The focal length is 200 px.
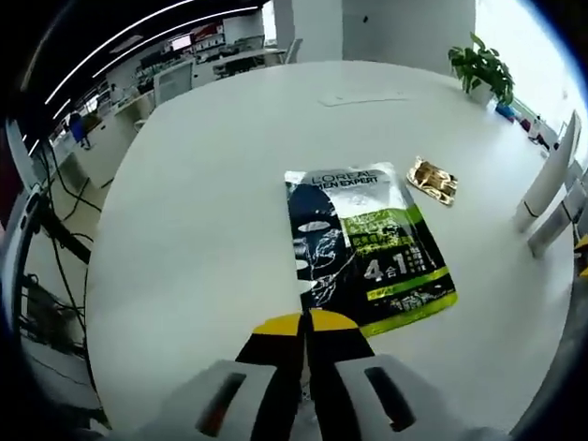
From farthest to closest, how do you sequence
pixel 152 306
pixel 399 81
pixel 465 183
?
pixel 399 81 → pixel 465 183 → pixel 152 306

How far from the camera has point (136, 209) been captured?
206 millimetres

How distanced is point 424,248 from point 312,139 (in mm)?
188

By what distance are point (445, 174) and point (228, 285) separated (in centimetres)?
26.4

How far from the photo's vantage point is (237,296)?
0.442 ft

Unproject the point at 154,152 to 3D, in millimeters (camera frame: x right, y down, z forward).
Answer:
(-274, -132, 299)

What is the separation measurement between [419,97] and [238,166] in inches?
19.88

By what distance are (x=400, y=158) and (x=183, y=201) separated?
0.866 ft

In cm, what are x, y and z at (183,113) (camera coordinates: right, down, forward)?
(-29.8, -28.4, 41.3)

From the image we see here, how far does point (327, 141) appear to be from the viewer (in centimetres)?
24.0

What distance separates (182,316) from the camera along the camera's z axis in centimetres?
12.6

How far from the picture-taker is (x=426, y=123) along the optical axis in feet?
0.907

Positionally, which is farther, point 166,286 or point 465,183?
point 465,183

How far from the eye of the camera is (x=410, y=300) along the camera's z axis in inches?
4.55

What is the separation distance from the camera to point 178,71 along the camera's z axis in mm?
961

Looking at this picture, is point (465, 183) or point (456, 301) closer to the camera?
point (456, 301)

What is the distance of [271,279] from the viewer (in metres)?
0.141

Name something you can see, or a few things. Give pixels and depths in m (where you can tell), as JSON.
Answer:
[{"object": "potted plant", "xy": [482, 68]}, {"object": "table", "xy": [183, 230], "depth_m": 0.176}, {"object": "small shiny gold packet", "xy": [433, 179], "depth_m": 0.184}, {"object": "sachet", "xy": [366, 246], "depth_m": 0.144}]
